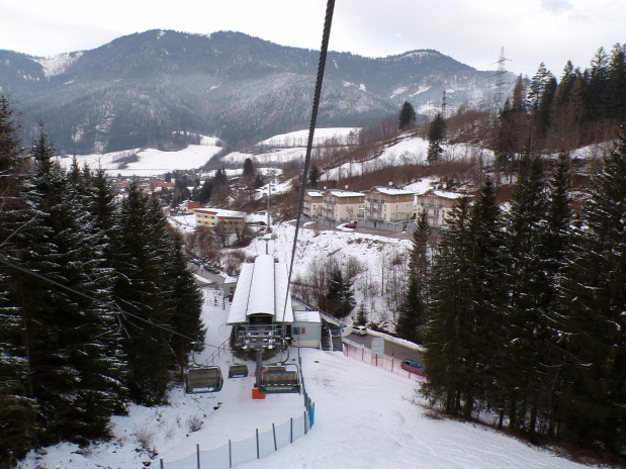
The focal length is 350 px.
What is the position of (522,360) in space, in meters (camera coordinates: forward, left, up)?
(15.40, -9.28, -5.58)

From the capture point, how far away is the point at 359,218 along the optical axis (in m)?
68.1

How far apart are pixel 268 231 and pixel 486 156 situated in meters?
50.6

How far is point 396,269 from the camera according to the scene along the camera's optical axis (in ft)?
150

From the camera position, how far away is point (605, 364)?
12.7m

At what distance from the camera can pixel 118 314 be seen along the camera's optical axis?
16078 millimetres

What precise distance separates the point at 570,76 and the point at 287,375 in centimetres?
8494

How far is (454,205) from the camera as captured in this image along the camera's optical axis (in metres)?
17.2

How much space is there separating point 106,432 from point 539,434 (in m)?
18.6

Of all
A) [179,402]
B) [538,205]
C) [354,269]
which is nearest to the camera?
[538,205]

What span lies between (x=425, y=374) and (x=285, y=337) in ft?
35.6

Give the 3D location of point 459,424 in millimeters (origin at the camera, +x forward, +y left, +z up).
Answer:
(16500, -6936, -8954)

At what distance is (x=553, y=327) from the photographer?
14674 mm

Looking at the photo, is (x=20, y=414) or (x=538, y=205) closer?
(x=20, y=414)

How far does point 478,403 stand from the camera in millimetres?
18172

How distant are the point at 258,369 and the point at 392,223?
45818 mm

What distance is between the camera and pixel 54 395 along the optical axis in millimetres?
11605

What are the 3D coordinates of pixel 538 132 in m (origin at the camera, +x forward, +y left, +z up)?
(64.54, -41.96, 18.90)

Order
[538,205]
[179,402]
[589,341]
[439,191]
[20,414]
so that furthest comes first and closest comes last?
[439,191] → [179,402] → [538,205] → [589,341] → [20,414]

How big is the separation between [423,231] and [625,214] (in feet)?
89.8

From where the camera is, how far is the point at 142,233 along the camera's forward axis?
56.7 ft

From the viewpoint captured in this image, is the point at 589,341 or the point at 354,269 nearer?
the point at 589,341

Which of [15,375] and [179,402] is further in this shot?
[179,402]
